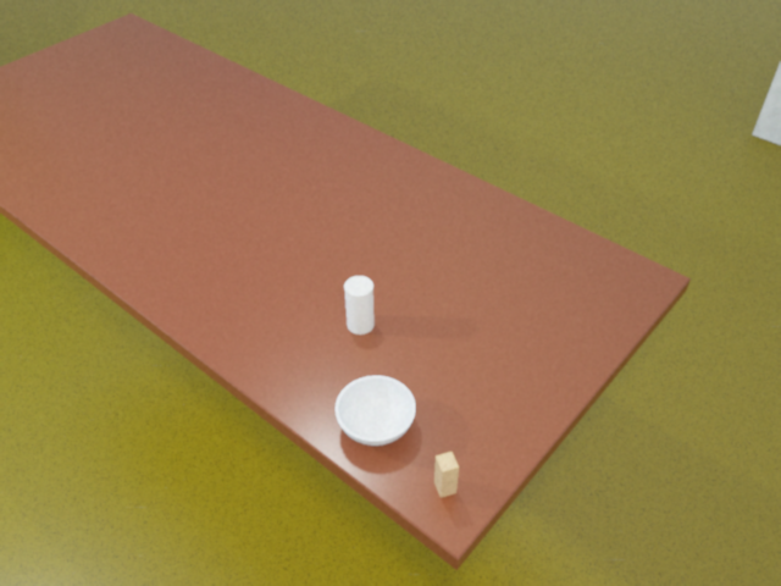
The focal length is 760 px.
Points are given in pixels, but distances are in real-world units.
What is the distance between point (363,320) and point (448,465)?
Roughly 0.279m.
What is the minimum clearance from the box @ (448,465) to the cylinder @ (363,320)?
Roughly 0.260m.
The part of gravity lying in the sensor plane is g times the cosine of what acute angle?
Roughly 45°.
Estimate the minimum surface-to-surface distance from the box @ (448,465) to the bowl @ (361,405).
Roughly 0.061m.
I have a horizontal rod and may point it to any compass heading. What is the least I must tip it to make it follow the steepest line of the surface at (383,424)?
Roughly 0°.
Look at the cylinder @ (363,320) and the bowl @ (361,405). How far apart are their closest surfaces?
Roughly 0.109m.
